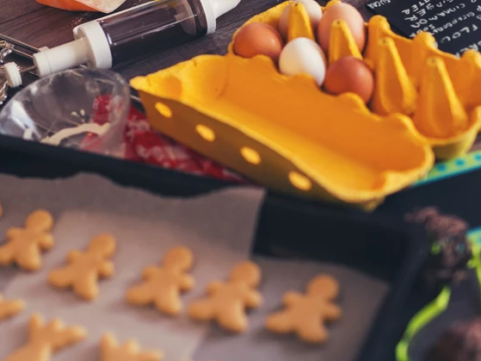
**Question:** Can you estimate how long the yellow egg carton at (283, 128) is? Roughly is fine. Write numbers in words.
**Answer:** Twenty-seven centimetres

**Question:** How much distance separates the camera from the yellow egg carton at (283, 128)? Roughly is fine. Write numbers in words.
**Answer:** Ninety-six centimetres

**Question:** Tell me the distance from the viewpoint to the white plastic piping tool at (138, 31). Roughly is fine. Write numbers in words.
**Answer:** One hundred nine centimetres

